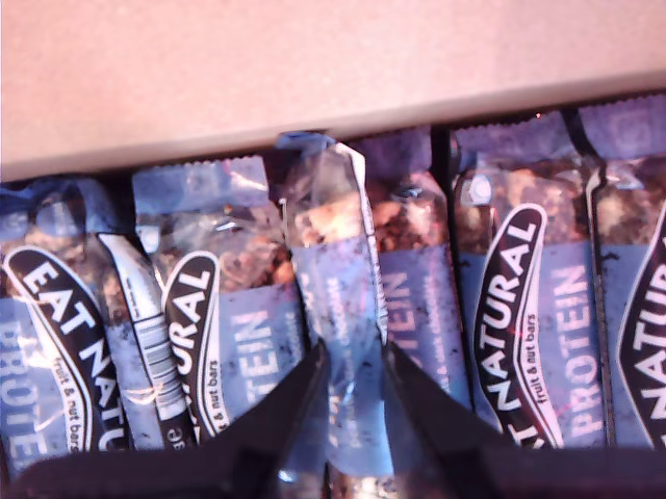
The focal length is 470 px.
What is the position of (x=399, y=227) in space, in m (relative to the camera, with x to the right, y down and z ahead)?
(0.016, -0.008, 0.128)

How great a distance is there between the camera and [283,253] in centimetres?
12.7

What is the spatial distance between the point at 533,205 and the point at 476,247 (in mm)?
19

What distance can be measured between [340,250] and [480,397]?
62 millimetres

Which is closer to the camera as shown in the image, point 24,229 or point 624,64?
point 624,64

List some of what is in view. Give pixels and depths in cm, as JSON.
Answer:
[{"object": "brown cardboard wall", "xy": [312, 72], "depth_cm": 10.0}]

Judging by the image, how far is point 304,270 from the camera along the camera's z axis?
12.2 cm

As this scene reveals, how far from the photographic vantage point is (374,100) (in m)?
0.106

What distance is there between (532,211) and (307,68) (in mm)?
73

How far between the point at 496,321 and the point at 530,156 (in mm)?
48

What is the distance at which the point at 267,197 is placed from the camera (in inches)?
4.89

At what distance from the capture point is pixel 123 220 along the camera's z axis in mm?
137

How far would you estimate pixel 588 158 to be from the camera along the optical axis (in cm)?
13.0

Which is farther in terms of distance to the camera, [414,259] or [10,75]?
[414,259]

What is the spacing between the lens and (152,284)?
138mm

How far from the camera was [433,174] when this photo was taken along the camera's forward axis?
0.135 meters

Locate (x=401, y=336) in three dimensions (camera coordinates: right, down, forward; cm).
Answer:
(1.7, 2.3, 13.1)

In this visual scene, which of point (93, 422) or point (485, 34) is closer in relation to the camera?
point (485, 34)
